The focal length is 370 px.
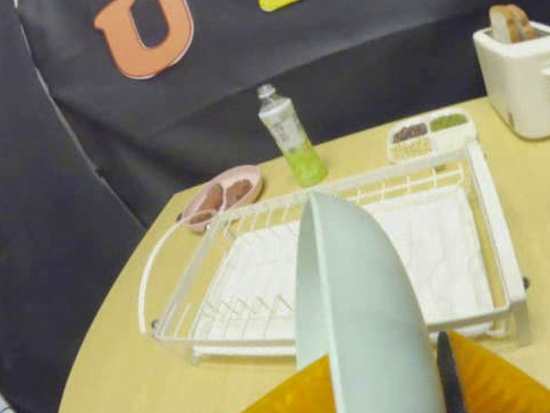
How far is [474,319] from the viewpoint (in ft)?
0.707

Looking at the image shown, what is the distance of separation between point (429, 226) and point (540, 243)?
132 mm

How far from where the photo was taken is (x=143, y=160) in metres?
1.011

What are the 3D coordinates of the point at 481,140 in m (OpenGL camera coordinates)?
(0.328, 0.126, -0.514)

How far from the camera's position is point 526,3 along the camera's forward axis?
19.51 inches

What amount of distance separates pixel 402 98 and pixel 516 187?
41.0 cm

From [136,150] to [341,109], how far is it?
23.76 inches

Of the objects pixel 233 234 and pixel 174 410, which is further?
pixel 233 234

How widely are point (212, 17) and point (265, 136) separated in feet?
1.165

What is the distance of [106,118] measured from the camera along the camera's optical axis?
3.138 feet

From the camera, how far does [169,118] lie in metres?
0.906

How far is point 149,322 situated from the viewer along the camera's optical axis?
554 millimetres

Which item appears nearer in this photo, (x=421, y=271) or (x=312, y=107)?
(x=421, y=271)

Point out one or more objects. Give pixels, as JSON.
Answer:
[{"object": "plate", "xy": [367, 367]}]

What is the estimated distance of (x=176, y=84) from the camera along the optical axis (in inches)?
33.12

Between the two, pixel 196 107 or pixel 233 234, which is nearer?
pixel 233 234

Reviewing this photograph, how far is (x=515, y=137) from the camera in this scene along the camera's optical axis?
47.2 cm

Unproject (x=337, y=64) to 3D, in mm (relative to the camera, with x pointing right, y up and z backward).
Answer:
(112, 342, -711)
